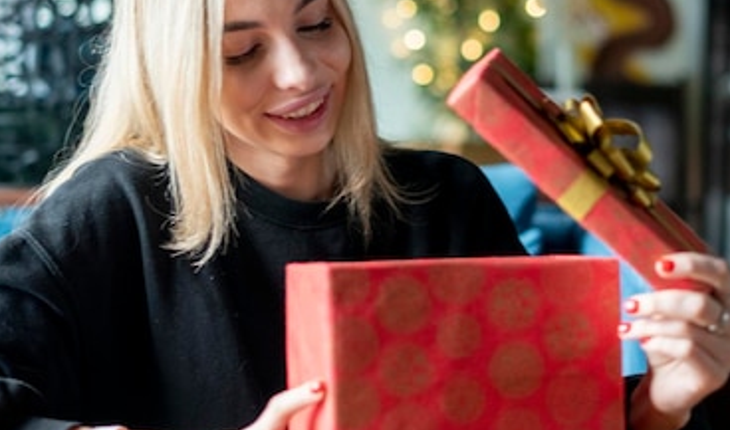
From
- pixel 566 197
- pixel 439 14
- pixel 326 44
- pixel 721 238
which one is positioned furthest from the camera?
pixel 439 14

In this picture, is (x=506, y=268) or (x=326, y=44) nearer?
(x=506, y=268)

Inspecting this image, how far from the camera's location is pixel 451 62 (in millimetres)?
5985

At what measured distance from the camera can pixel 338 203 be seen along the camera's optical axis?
59.7 inches

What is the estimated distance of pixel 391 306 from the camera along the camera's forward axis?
106 centimetres

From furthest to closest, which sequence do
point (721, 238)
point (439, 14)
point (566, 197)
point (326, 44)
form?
point (439, 14) > point (721, 238) > point (326, 44) > point (566, 197)

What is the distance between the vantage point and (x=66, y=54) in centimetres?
240

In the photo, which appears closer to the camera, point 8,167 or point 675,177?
point 8,167

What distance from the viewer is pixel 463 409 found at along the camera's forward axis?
1094 mm

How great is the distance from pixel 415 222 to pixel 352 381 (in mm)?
502

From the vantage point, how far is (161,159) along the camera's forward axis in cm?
151

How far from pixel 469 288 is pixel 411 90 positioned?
5584 millimetres

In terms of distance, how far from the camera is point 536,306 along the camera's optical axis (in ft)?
3.58

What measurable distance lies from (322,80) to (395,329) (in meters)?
0.41

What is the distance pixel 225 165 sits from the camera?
1.46 metres

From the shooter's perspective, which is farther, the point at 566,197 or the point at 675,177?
the point at 675,177

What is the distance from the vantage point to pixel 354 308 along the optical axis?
106 centimetres

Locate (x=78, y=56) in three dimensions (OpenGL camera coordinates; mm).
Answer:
(-423, 235, -2387)

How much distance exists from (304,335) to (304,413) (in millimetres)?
54

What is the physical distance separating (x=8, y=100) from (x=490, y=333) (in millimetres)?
1504

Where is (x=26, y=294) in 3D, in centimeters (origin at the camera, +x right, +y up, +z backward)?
(-29, -7, -137)

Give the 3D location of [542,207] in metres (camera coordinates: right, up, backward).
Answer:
(0.27, 0.01, -2.39)

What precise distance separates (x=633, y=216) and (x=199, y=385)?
53 centimetres
